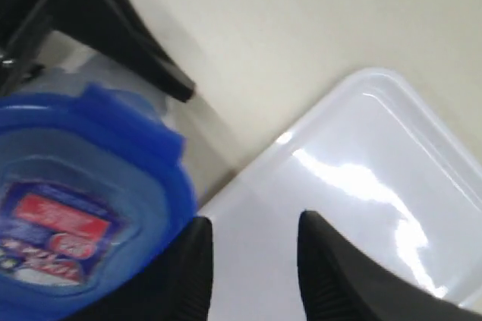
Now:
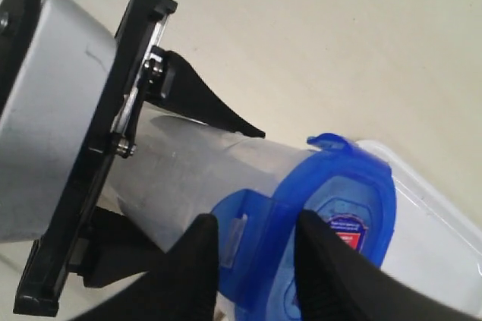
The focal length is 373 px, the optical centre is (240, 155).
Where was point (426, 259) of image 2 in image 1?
[404, 221]
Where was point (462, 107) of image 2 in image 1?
[478, 53]
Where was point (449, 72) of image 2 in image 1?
[466, 10]
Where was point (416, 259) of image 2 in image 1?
[391, 218]
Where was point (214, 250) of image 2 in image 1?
on the gripper
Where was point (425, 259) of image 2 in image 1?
[402, 220]
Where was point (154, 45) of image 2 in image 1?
out of view
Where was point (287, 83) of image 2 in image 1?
[262, 10]
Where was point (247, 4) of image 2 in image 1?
out of view
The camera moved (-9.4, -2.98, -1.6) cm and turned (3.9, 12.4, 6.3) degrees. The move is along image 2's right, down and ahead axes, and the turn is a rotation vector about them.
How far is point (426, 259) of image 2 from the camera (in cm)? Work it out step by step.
Same point in image 1: (404, 221)
Lens distortion: small
With the camera's turn undone = (404, 221) rotated by (-3.9, -12.4, -6.3) degrees = (323, 229)
Parallax in x = 323 - 426 = -103 px
Pixels from centre = 323 - 240 = 83 px
Depth = (focal length * move right - pixels from centre * move ahead) / parallax = (373 * (-9.4) - 83 * (-1.6)) / (-103) = (-3506.2 - (-132.8)) / (-103) = -3373.4 / (-103) = 32.8 cm
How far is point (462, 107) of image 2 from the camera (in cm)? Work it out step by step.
Same point in image 1: (478, 53)
Lens distortion: small
With the camera's turn undone = (478, 53) rotated by (-3.9, -12.4, -6.3) degrees = (365, 70)
Parallax in x = 365 - 462 = -97 px
Pixels from centre = 365 - 240 = 125 px
Depth = (focal length * move right - pixels from centre * move ahead) / parallax = (373 * (-9.4) - 125 * (-1.6)) / (-97) = (-3506.2 - (-200)) / (-97) = -3306.2 / (-97) = 34.1 cm
